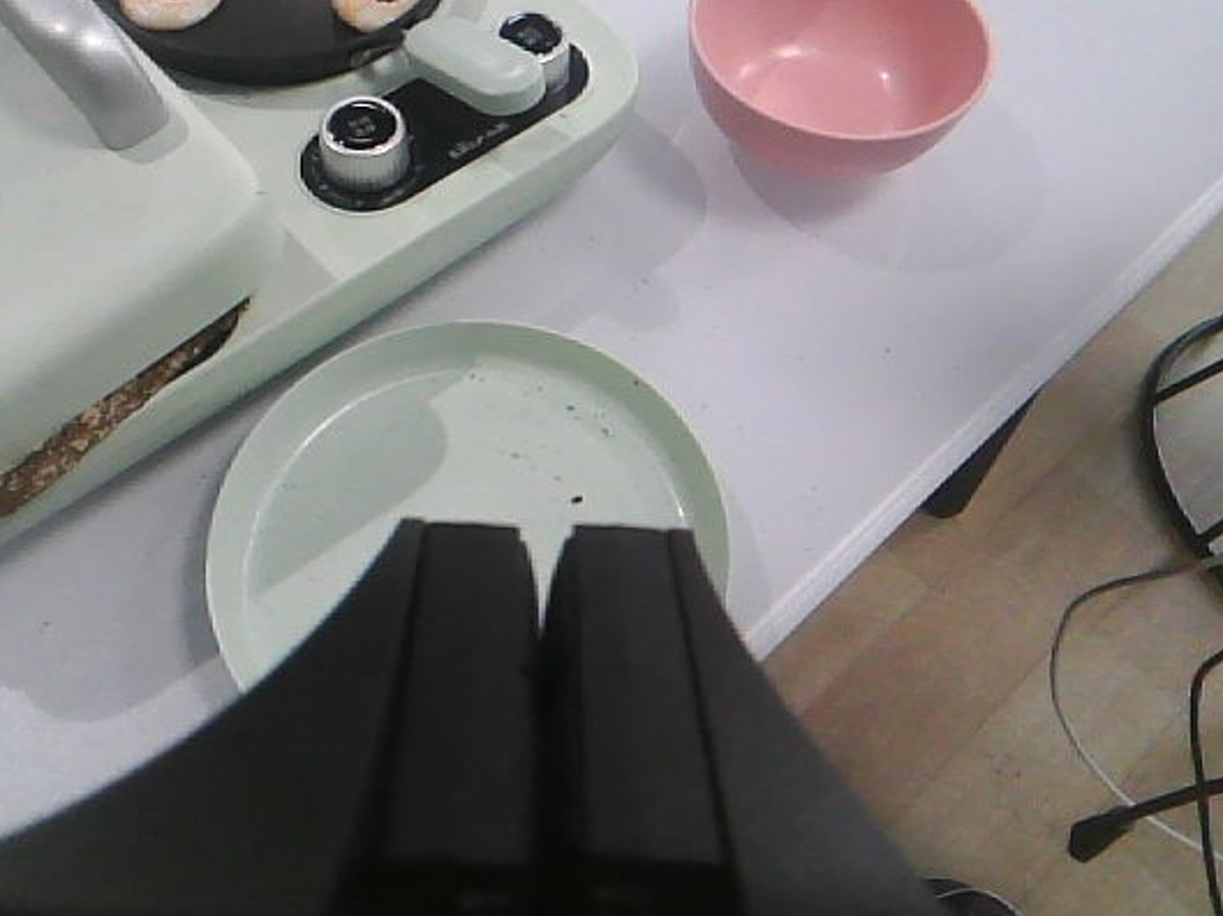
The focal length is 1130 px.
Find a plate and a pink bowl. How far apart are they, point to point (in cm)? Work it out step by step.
Plate: pixel (449, 422), depth ≈ 44.8 cm
Pink bowl: pixel (840, 54), depth ≈ 56.5 cm
Offset across the image ≈ 25.4 cm
Depth offset = 56.5 − 44.8 = 11.7 cm
Straight-line distance = √(offset across the image² + depth offset²) = √(25.4² + 11.7²) = 28.0 cm
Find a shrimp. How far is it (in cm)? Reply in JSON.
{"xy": [146, 5], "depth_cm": 49.0}
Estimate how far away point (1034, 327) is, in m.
0.495
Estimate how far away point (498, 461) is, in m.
0.440
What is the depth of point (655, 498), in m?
0.433
